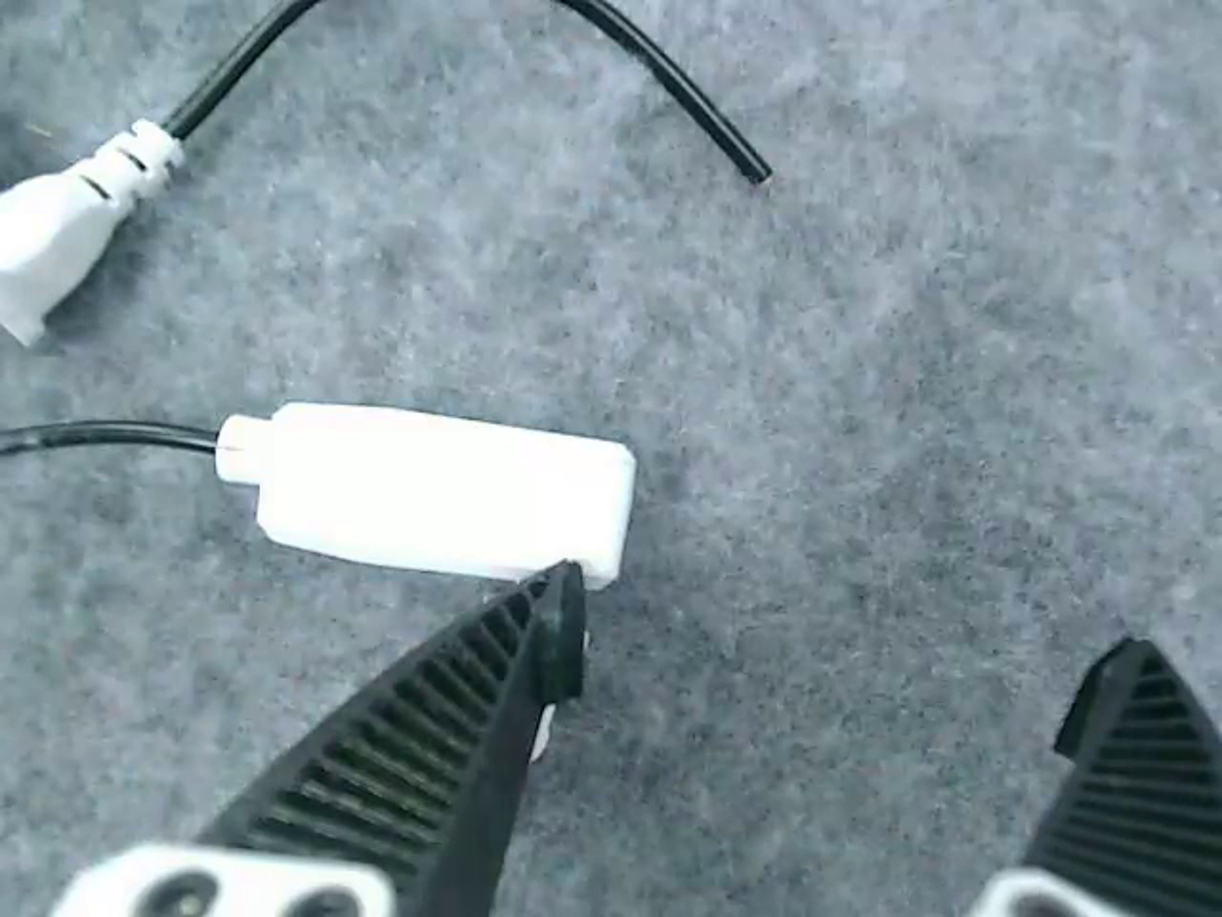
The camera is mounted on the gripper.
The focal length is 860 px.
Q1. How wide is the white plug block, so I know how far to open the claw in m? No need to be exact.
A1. 0.02 m.

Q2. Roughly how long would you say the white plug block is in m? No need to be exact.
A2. 0.06 m.

